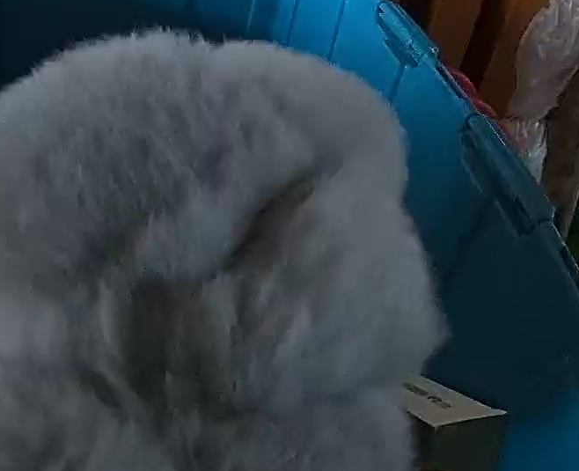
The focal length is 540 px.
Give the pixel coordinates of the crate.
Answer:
(495, 245)

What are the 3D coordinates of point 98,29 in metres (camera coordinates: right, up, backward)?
(-0.149, 0.170, -0.399)

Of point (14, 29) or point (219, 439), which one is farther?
point (14, 29)

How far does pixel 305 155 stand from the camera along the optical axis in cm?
8.1

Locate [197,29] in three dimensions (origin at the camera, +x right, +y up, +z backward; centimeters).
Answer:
(-7.1, 17.2, -42.6)

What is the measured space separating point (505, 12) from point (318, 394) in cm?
80.1

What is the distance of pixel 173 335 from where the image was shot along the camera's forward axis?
69 mm

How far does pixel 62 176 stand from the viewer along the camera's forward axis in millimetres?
69

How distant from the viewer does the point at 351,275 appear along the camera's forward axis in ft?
0.254

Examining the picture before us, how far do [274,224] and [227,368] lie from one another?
0.021 metres

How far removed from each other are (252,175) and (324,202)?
0.011 meters

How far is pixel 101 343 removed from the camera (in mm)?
66

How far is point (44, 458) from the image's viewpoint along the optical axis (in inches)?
2.28

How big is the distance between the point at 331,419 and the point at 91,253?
0.133 feet

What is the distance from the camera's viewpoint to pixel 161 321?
69 mm

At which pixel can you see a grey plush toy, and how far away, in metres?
[170,342], 0.069 metres

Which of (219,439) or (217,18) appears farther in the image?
(217,18)

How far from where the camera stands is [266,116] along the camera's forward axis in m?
0.080
